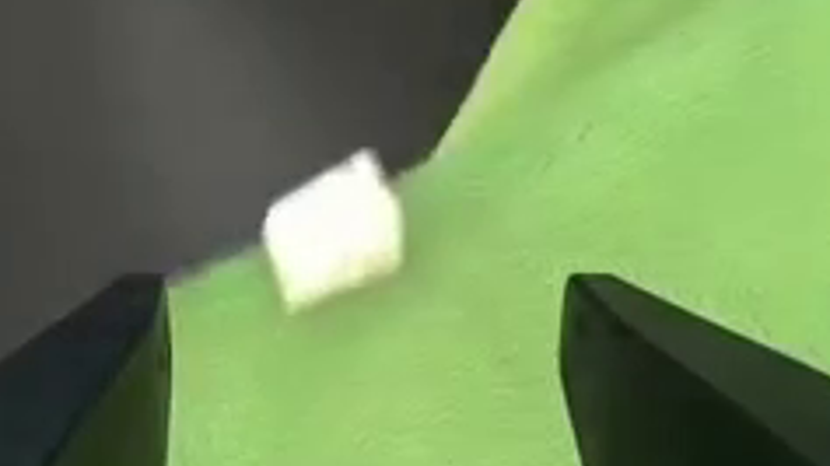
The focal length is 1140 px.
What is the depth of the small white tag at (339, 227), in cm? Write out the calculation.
Actual size ≈ 2.7 cm
Edge pixels: (267, 259), (399, 202)
Apparent size = √((399 − 267)² + (259 − 202)²) = 144 px
Distance from the camera = focal length × actual size ÷ apparent size = 1140 × 2.7 ÷ 144 = 21.4 cm
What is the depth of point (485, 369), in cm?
20.4
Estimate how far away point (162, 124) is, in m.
0.242
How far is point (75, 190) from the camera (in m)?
0.240
